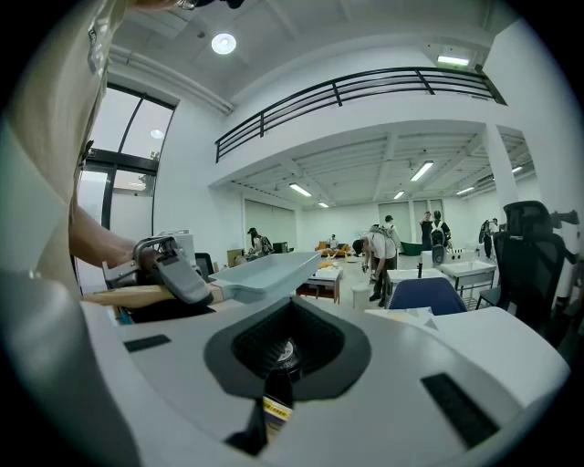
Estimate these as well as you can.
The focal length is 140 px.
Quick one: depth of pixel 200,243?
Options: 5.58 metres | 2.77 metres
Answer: 2.77 metres
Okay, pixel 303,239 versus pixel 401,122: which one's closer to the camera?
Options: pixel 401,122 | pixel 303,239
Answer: pixel 401,122
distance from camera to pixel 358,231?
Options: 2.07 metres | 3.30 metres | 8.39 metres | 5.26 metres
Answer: 5.26 metres
